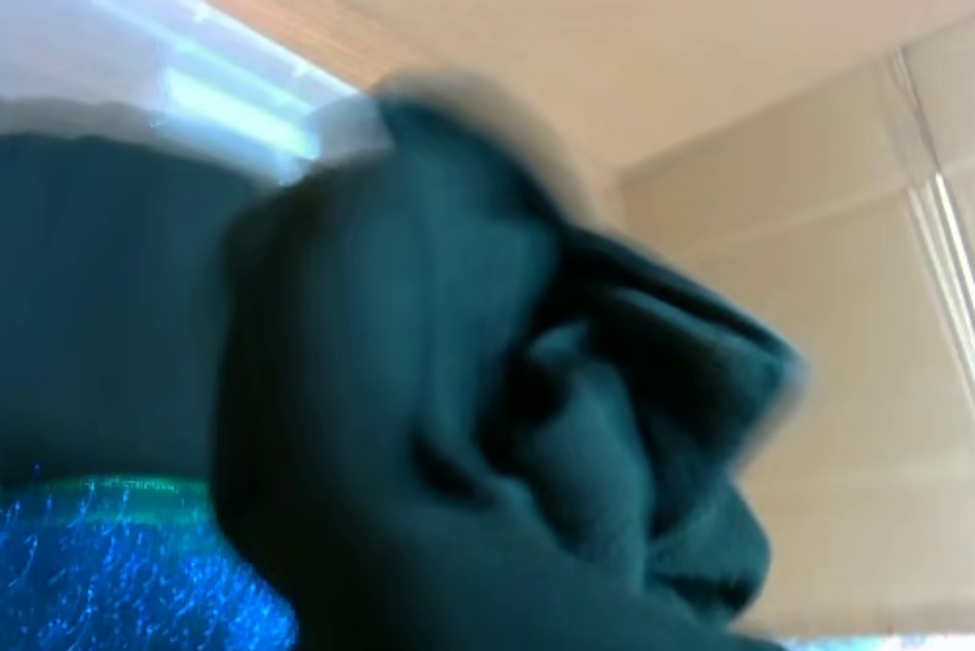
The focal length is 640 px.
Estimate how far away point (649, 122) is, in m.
0.89
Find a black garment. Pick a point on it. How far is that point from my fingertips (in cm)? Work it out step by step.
Where the fingertips would meet: at (526, 578), depth: about 9.5 cm
Black garment: at (84, 300), depth: about 23.3 cm
Forward = object depth - fingertip depth = 23.3 - 9.5 = 13.8 cm
Right of the fingertips: about -16.5 cm
Down from the fingertips: about -5.4 cm
Distance = sqrt(forward^2 + right^2 + down^2) = sqrt(13.8^2 + (-16.5)^2 + (-5.4)^2) = 22.2 cm
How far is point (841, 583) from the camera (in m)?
0.90
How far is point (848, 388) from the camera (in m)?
0.89
